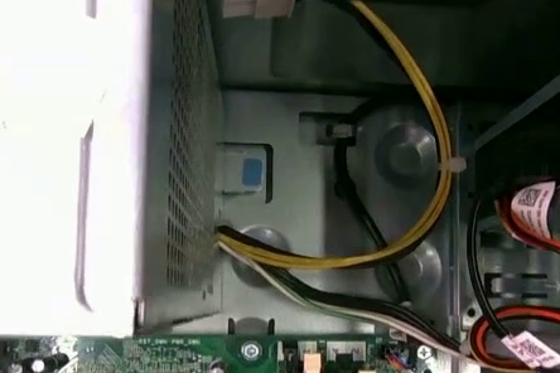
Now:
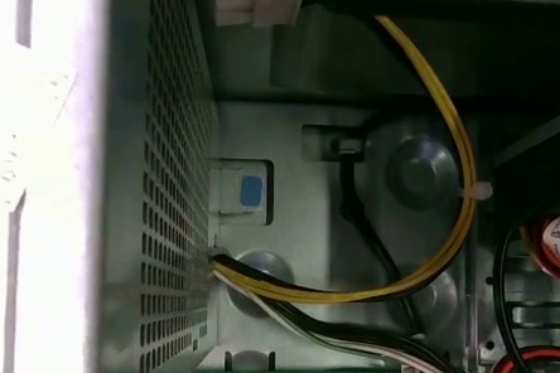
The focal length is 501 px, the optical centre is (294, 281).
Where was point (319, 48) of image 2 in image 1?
[313, 39]
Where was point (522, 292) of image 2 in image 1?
[501, 265]
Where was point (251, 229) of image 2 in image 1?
[252, 207]
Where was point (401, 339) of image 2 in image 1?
[390, 306]
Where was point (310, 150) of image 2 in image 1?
[307, 135]
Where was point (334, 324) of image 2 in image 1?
[329, 293]
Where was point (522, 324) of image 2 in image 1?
[501, 294]
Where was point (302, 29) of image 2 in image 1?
[297, 22]
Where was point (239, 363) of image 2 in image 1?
[241, 328]
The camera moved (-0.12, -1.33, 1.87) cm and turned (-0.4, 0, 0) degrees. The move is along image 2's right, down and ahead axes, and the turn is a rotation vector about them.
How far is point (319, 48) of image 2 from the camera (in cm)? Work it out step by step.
In image 1: (313, 39)
Lens distortion: small
Without the rotation = (313, 39) rotated by (0.4, 0, 0) degrees = (313, 35)
Shift in y = 35 - 48 = -13 px
Pixels from centre = 35 - 281 = -246 px
Depth = (focal length * move down - pixels from centre * move ahead) / shift = (501 * (-1.33) - (-246) * 1.87) / (-13) = (-666.33 - (-460.02)) / (-13) = -206.31 / (-13) = 15.9 cm
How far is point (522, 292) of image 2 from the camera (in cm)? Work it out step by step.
In image 1: (501, 265)
Lens distortion: small
Without the rotation = (501, 265) rotated by (0.4, 0, 0) degrees = (501, 261)
Shift in y = 261 - 292 = -31 px
Pixels from centre = 261 - 281 = -20 px
Depth = (focal length * move down - pixels from centre * move ahead) / shift = (501 * (-1.33) - (-20) * 1.87) / (-31) = (-666.33 - (-37.4)) / (-31) = -628.93 / (-31) = 20.3 cm
